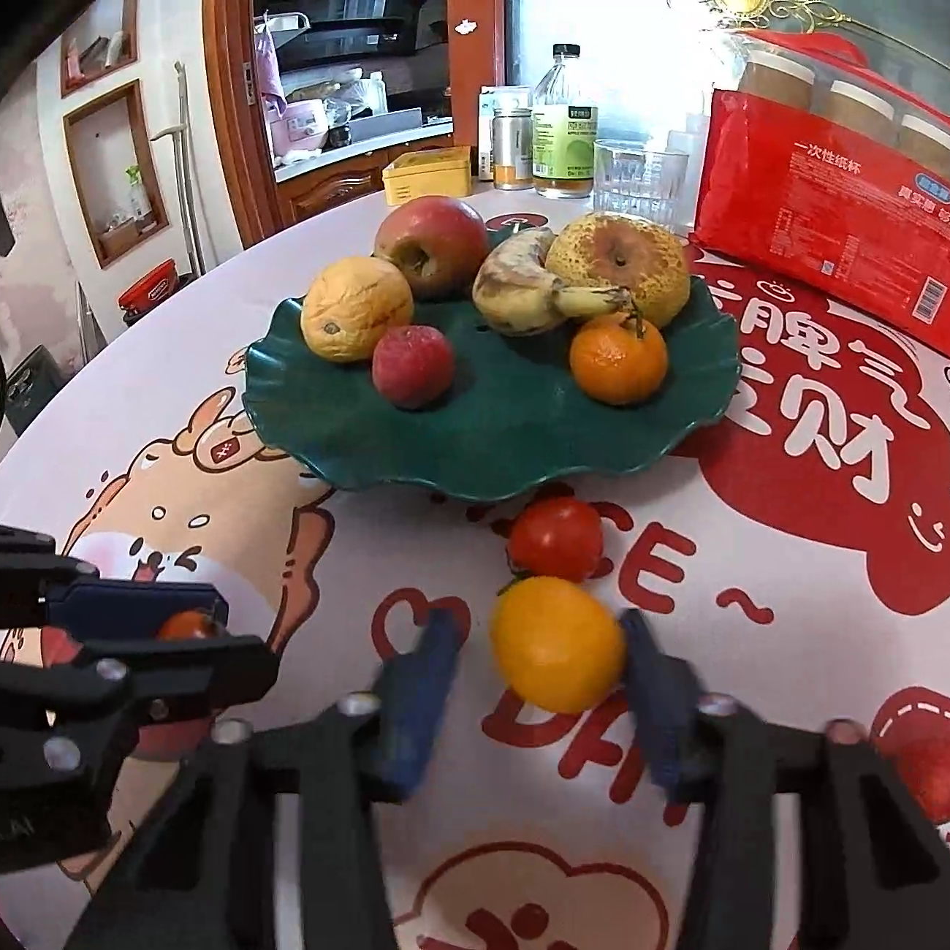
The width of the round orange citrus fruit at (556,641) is 3.6cm.
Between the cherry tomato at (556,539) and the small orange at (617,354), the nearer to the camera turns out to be the cherry tomato.
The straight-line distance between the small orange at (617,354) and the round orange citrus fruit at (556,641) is 11.0cm.
